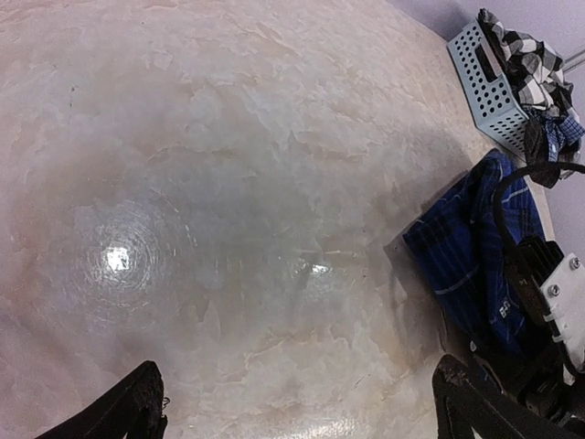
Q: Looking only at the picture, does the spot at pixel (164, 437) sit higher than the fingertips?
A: No.
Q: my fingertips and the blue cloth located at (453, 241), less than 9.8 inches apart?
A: Yes.
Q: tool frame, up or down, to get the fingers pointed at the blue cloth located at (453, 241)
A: Down.
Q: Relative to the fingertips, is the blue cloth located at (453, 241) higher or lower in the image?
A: Higher.
